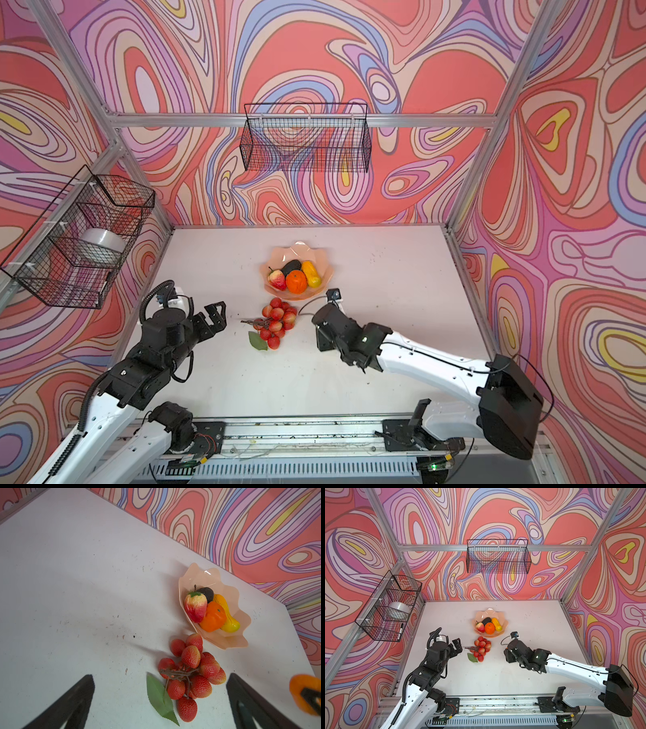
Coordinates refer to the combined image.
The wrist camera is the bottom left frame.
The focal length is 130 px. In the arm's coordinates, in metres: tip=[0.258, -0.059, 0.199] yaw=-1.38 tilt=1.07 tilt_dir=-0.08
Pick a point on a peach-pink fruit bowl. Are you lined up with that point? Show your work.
Peach-pink fruit bowl: at (204, 575)
Spot straight below the gripper: (109, 690)
Offset right in the picture ~ 0.238 m
Offset up in the picture ~ 0.301 m
Picture right, in the arm's axes = (cos(yaw), sin(yaw)) = (cos(-1.38), sin(-1.38)) = (0.190, -0.982)
Picture up, in the arm's axes = (-sin(yaw), cos(yaw)) = (0.982, 0.190)
Move = offset right * picture right + offset up * picture up = 0.238 * (0.190, -0.982) + 0.301 * (0.982, 0.190) = (0.341, -0.177) m
Target = tip + move = (0.258, -0.059) + (0.341, -0.177) = (0.599, -0.236) m
Distance to move = sqrt(0.341**2 + (-0.177)**2) = 0.384 m
Lined up (within 0.02 m)? 0.384 >= 0.02, so no
